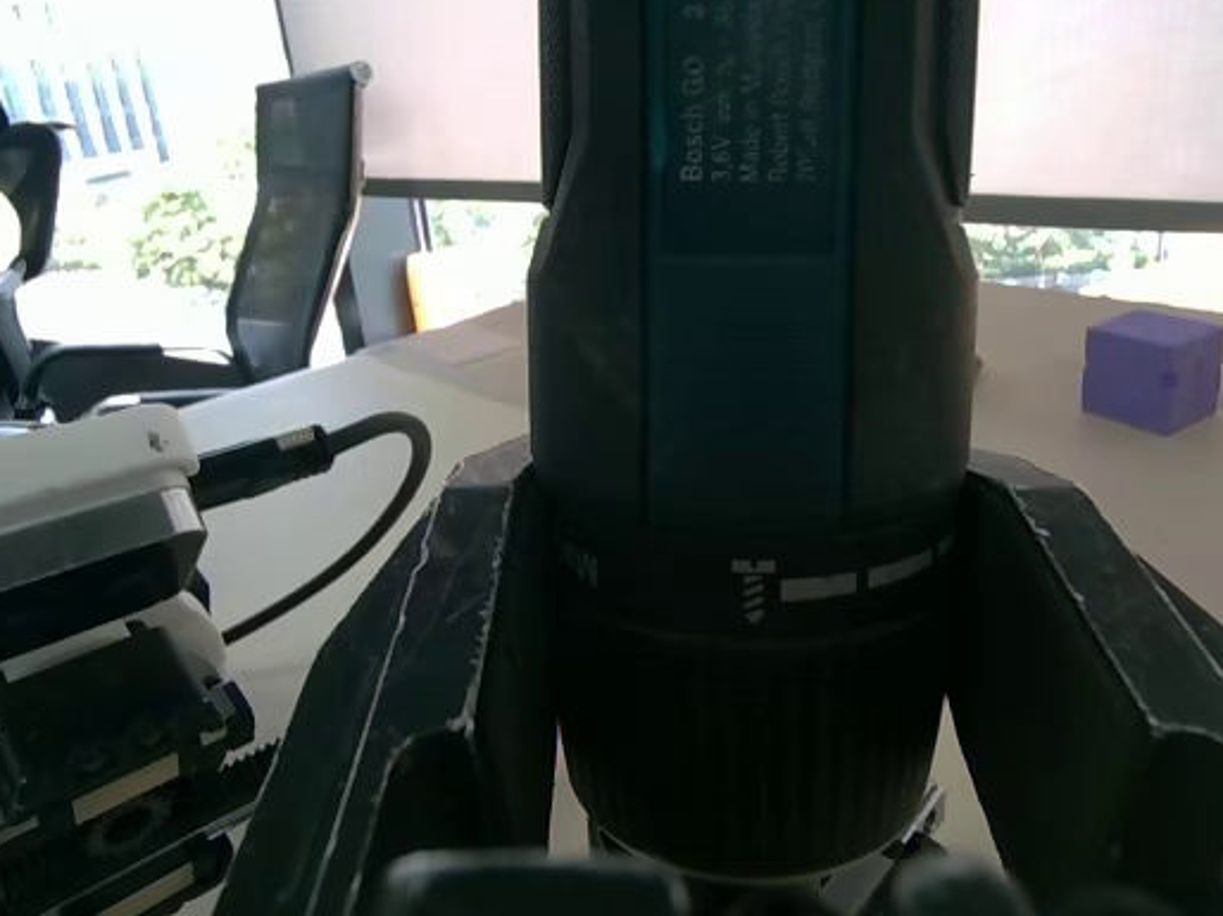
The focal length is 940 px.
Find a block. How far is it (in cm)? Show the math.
Pixel: (1152, 377)
Edge pixels: (1085, 363), (1219, 382)
Size in the image = √((1219 - 1085)² + (382 - 363)²) = 135 px
Real size ≈ 6.9 cm
Depth = focal length · real size / size in the image = 940 · 6.9 / 135 = 48.0 cm
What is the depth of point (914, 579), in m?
0.074
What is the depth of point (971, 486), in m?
0.081
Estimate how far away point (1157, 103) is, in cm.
81.9
